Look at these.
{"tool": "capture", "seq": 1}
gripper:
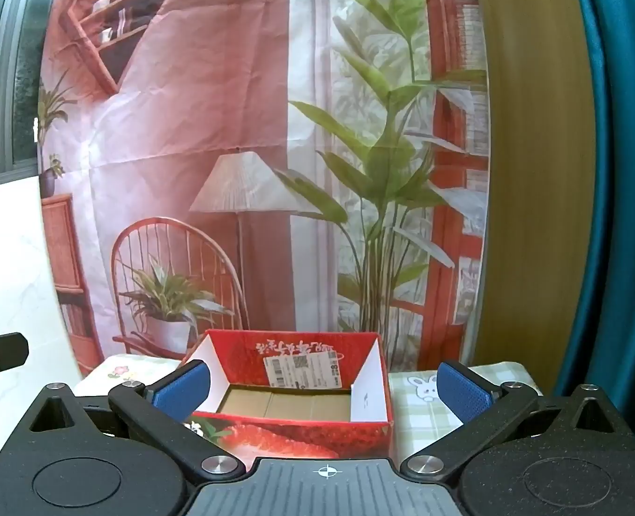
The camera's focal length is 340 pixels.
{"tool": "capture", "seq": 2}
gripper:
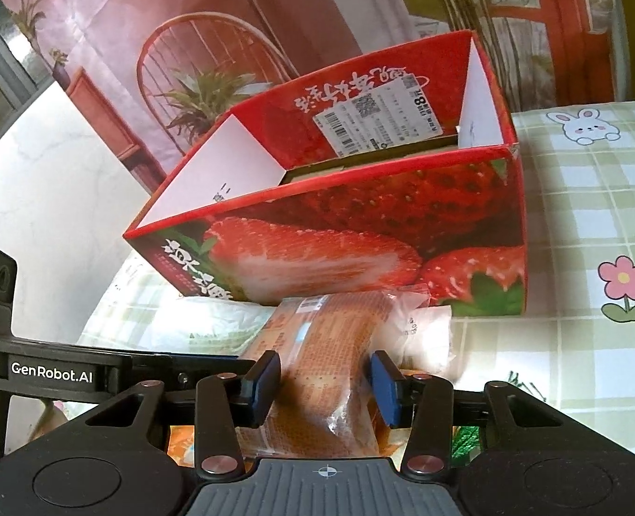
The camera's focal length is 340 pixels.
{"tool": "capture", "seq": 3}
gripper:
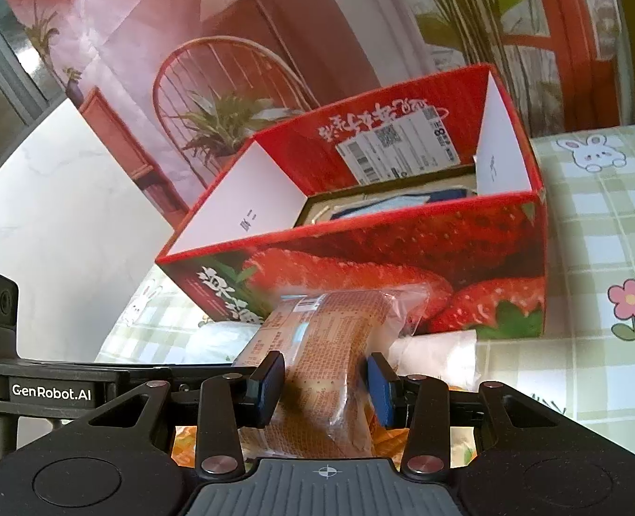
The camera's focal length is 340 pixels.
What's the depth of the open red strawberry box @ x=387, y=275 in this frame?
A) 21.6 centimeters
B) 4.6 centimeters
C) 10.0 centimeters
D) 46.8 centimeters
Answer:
A
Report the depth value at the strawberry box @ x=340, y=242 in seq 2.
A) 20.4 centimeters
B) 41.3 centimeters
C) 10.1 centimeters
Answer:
A
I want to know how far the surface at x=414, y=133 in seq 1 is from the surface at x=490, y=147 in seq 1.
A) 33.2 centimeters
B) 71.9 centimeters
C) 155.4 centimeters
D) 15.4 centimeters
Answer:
D
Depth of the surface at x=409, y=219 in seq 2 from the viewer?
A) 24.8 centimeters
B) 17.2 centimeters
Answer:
B
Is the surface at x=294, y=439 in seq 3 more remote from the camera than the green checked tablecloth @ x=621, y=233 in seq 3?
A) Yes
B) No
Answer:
B
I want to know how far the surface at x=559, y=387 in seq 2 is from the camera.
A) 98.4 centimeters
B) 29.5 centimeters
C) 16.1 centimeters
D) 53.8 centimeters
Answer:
C
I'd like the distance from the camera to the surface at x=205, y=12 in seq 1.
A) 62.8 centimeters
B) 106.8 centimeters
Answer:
A
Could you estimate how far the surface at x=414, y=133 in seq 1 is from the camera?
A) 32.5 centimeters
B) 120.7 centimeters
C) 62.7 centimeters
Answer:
C
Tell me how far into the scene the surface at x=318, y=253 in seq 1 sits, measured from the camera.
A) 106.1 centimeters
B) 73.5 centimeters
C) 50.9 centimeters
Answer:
B
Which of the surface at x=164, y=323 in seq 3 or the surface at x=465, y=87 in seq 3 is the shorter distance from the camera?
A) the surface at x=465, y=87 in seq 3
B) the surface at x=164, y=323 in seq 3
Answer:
A
